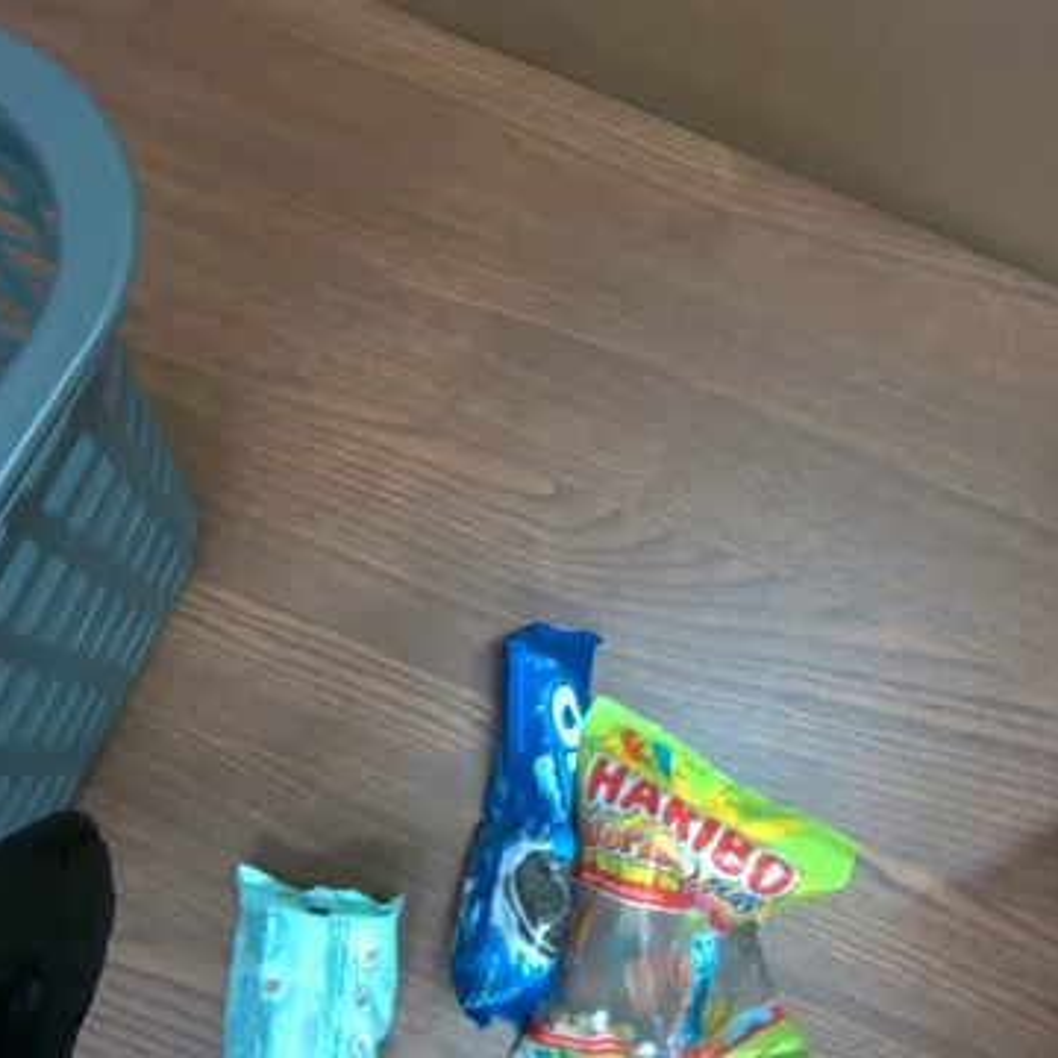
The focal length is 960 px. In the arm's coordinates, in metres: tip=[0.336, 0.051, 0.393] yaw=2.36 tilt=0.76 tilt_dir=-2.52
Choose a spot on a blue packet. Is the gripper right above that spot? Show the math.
Blue packet: at (515, 900)
Going straight down, the gripper lands at: (472, 830)
Error right in the picture ≈ 0.020 m
Error up in the picture ≈ -0.031 m
Picture right, in the arm's axes = (cos(yaw), sin(yaw)) = (cos(2.36), sin(2.36)) = (-0.710, 0.704)
Picture up, in the arm's axes = (-sin(yaw), cos(yaw)) = (-0.704, -0.710)
Move = error right · picture right + error up · picture up = 0.020 · (-0.710, 0.704) + (-0.031) · (-0.704, -0.710) = (0.008, 0.036) m
New position = tip + move = (0.336, 0.051) + (0.008, 0.036) = (0.344, 0.087) m
Length of the move = √(0.008² + 0.036²) = 0.037 m
Lined up (within 0.02 m)? 0.037 ≥ 0.02, so no
